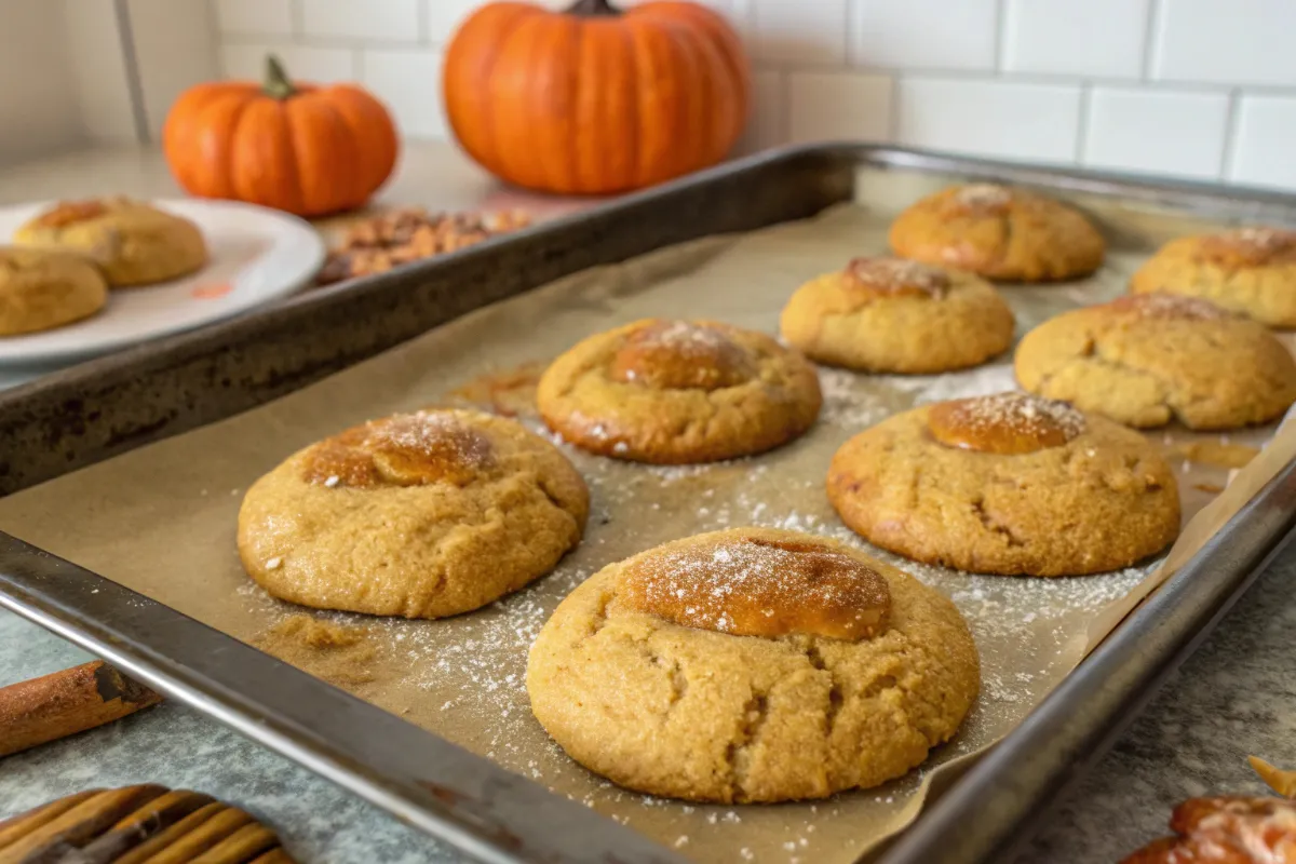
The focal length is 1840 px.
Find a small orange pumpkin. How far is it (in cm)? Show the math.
Location: (281, 143)
Endpoints: (162, 135), (395, 150)
Span in the image = sqrt((395 - 162)^2 + (150 - 135)^2) = 233 px
Actual span ≈ 8.1 cm
Distance = focal length * actual span / span in the image = 1840 * 8.1 / 233 = 64.0 cm
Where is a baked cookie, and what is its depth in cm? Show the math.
Location: (752, 669)
Endpoints: (526, 673), (977, 664)
Span in the image = sqrt((977 - 526)^2 + (673 - 664)^2) = 451 px
Actual span ≈ 9.4 cm
Distance = focal length * actual span / span in the image = 1840 * 9.4 / 451 = 38.4 cm
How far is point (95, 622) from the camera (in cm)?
36.0
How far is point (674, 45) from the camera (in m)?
0.635
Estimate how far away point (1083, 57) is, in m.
0.606
